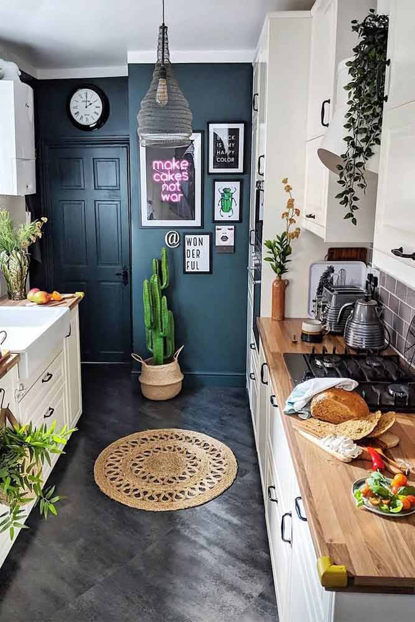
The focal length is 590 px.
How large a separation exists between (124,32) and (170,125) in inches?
59.9

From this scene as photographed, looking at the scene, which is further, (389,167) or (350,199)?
(350,199)

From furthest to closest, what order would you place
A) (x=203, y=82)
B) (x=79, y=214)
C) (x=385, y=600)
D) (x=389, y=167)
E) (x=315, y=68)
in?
(x=79, y=214), (x=203, y=82), (x=315, y=68), (x=389, y=167), (x=385, y=600)

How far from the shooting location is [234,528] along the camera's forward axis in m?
2.93

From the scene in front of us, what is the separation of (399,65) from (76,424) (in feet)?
10.2

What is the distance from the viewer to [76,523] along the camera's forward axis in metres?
2.96

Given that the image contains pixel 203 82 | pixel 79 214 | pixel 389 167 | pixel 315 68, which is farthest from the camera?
pixel 79 214

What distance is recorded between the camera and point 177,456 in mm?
3629

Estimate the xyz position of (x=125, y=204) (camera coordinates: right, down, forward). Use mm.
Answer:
(-706, -919, 5078)

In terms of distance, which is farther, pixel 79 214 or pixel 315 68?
pixel 79 214

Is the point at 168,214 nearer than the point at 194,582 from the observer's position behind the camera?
No

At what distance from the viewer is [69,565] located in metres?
2.64

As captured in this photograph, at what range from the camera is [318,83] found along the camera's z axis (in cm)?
286

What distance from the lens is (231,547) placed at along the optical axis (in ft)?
9.12

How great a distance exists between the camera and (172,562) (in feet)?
8.79

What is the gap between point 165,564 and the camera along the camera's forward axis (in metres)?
2.66

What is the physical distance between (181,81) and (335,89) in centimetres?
212

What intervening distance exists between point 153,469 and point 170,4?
2.58m

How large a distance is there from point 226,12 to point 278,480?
2504 millimetres

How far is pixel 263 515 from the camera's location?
3049 mm

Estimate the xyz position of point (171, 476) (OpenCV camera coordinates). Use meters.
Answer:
(-0.21, 0.96, 3.40)

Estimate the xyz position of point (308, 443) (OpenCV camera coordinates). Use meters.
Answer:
(0.32, 0.42, 1.83)

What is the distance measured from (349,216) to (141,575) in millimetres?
1787
